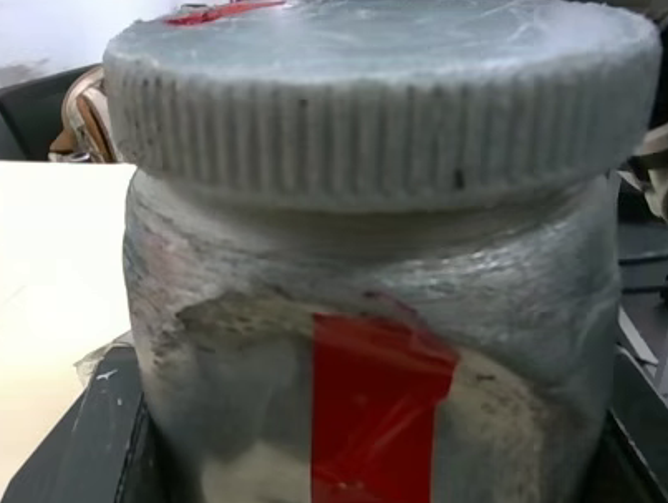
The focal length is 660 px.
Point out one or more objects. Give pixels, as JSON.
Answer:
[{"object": "ribbed grey lid", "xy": [385, 93]}]

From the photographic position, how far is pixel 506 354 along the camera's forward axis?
0.057 m

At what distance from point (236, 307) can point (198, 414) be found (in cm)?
1.3

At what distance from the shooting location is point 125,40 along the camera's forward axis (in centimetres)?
6.2

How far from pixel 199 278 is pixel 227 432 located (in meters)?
0.016

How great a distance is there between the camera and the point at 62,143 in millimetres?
989

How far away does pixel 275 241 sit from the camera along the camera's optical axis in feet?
0.178

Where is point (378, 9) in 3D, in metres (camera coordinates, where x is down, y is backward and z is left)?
(-0.026, -0.074, -0.005)

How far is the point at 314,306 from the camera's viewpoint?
0.181 feet

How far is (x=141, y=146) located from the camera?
5.5 centimetres

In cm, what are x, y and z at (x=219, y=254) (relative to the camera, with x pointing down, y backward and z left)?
(0.0, -5.5, 1.0)

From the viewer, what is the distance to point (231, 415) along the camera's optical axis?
0.060m

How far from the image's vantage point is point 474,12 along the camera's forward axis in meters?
0.070
